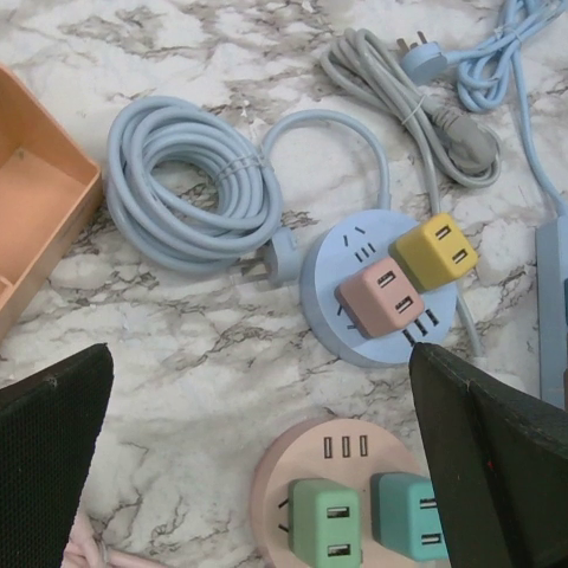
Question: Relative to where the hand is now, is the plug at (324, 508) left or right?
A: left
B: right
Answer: B

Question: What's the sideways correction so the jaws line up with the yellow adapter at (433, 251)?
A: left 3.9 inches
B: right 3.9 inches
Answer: B

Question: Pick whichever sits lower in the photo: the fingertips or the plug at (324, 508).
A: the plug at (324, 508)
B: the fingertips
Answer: A

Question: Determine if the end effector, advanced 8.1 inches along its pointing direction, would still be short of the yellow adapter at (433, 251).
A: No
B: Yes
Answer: A

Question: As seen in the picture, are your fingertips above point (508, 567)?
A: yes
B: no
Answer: A

